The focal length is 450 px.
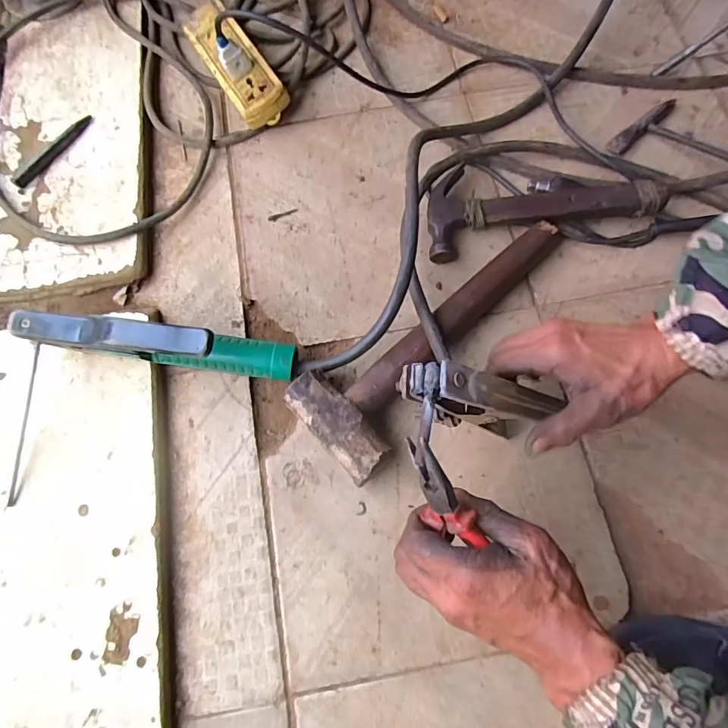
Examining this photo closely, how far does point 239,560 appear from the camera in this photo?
40.5cm

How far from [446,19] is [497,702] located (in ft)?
2.55

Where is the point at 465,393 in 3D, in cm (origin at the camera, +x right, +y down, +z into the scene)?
(6.8, 2.0, 30.2)

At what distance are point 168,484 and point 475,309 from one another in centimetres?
33.8

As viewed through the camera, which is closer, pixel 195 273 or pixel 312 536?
pixel 312 536

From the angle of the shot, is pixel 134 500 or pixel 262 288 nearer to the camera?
pixel 134 500

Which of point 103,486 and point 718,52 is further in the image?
point 718,52

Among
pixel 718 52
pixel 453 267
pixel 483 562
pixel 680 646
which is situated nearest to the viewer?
pixel 483 562

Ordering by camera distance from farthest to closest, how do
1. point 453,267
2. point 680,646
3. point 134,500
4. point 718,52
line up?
point 718,52
point 453,267
point 134,500
point 680,646

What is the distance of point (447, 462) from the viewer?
0.43 m

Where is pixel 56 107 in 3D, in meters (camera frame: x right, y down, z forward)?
(-0.394, -0.329, 0.579)

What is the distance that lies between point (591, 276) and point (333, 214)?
28.9cm

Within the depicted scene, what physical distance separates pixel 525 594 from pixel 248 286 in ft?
1.26

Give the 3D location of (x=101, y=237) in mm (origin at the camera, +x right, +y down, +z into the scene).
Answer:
(-287, -138, 495)

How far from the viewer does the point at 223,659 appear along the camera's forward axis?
0.38 meters

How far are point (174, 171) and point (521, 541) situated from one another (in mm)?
546

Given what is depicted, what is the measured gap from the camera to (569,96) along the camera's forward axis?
1.844 feet

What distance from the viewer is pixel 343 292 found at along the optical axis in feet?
1.59

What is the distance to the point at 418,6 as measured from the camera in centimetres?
62.7

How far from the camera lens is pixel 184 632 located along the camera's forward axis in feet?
1.28

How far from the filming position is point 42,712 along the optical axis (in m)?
0.36

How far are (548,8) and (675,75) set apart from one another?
0.20 meters

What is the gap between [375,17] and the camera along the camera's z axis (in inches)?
24.40
